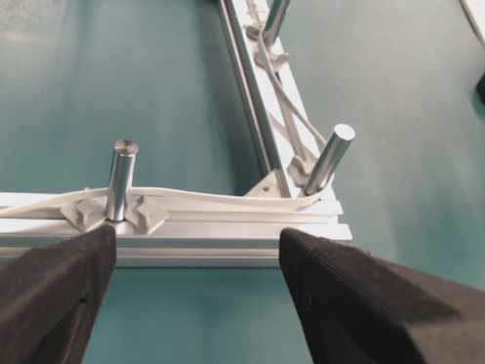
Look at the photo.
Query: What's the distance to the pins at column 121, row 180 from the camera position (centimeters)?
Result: 32.1 centimeters
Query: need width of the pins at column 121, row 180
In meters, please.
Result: 0.012 meters
